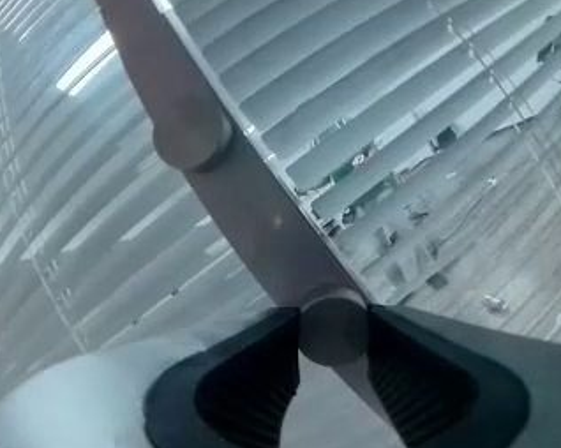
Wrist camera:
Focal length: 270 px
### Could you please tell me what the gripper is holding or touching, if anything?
Its black fingertips are on either side of a round grey disc on a long flat bar, though it's hard to tell whether they touch it.

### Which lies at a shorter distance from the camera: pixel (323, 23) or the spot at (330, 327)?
the spot at (330, 327)

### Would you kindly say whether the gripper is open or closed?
Slightly open

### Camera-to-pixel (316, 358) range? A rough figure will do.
around 11 cm

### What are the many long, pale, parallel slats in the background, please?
Window blinds

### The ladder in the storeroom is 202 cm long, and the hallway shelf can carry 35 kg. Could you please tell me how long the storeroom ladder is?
The storeroom ladder is 202 cm long.

